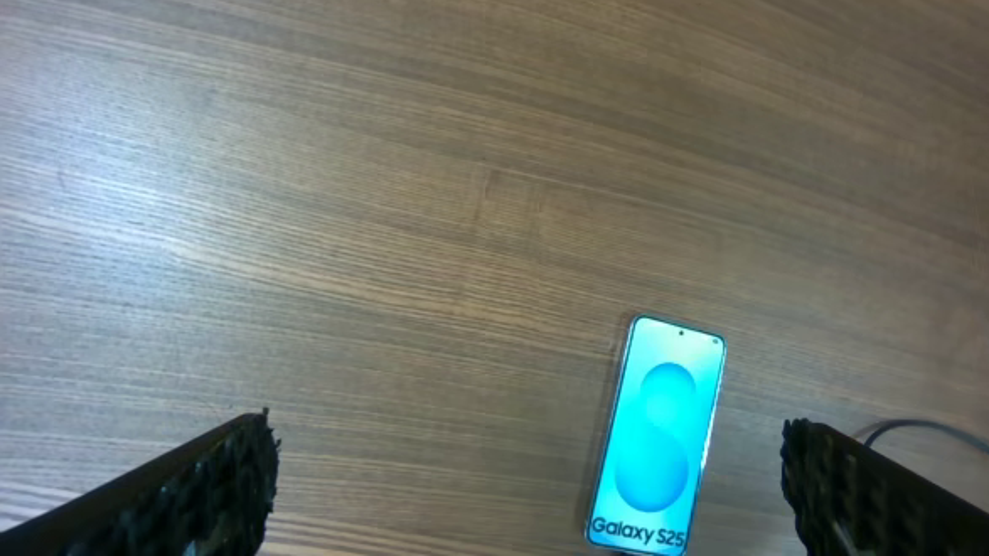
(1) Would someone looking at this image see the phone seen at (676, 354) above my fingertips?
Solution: Yes.
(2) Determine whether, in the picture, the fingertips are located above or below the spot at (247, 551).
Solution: In the picture, the fingertips are above the spot at (247, 551).
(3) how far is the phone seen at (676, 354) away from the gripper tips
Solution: Around 11.1 inches to the phone.
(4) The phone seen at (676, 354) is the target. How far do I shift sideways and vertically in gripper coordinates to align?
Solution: You'd move 3.5 inches right and 5.7 inches down.
